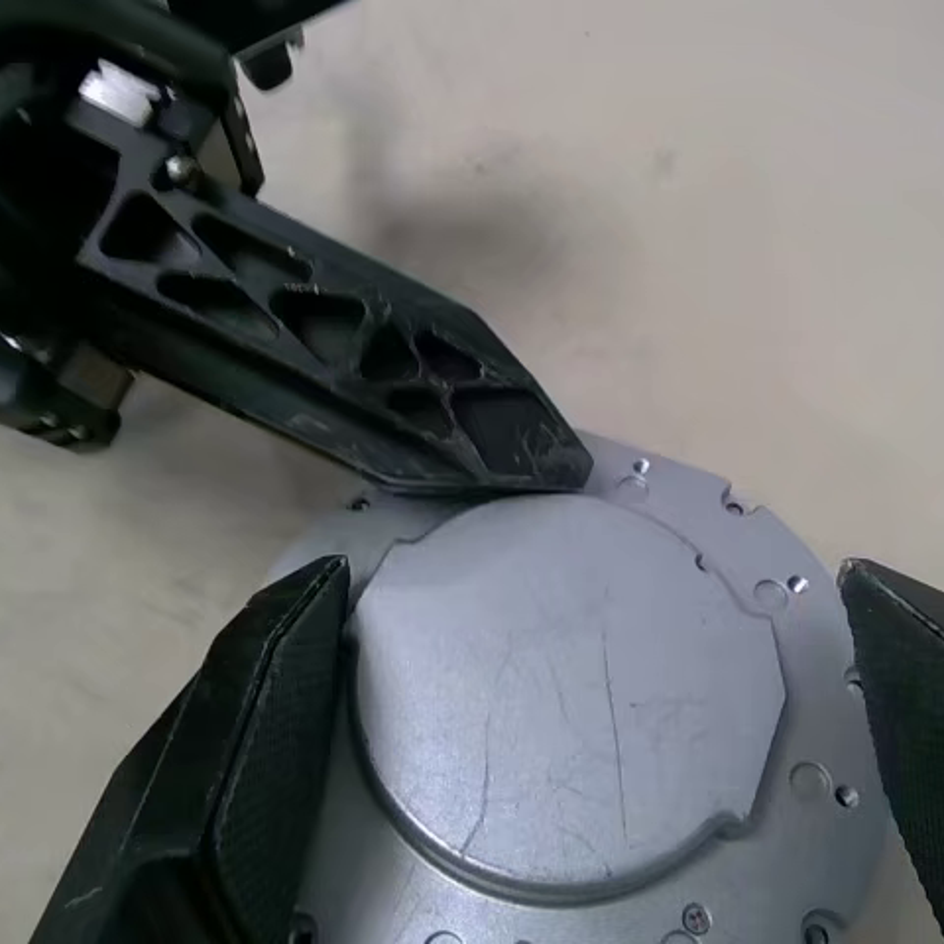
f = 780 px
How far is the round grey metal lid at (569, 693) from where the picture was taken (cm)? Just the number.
9.3

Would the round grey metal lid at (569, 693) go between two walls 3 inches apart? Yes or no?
Yes.

